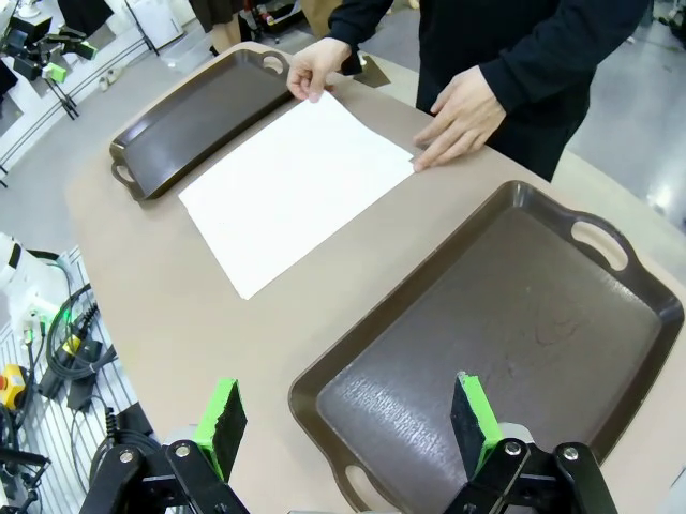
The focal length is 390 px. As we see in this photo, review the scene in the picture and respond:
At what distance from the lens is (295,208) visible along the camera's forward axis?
53.0cm

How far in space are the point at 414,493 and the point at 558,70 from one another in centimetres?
49.2

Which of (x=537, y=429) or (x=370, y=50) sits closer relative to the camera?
(x=537, y=429)

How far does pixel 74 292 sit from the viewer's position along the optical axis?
2.273 feet

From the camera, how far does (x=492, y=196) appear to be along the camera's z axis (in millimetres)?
426

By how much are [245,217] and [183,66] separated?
2834 millimetres

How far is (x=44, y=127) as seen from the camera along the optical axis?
3127mm

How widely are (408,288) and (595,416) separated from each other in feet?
0.795

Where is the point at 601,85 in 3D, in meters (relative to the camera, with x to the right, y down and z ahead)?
(1.449, -1.010, 1.611)

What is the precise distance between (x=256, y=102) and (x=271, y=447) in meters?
0.558

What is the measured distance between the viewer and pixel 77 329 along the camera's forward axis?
2.066 ft

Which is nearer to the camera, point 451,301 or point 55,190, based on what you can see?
point 451,301

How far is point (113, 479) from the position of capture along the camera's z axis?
7.5cm

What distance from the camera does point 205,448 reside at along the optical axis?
97 millimetres

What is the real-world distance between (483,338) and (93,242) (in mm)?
686

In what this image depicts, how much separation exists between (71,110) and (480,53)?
13.376 ft

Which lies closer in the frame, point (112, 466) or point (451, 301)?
point (112, 466)

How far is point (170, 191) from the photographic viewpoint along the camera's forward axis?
63.0 centimetres

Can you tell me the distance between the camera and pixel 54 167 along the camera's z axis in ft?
8.748

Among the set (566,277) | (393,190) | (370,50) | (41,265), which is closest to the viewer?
(566,277)

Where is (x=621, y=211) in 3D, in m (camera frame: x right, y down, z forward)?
(1.155, -0.238, 1.279)

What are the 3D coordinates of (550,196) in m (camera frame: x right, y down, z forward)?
(0.266, -0.091, 0.431)

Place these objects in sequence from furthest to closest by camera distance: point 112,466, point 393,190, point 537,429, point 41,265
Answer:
1. point 41,265
2. point 393,190
3. point 537,429
4. point 112,466
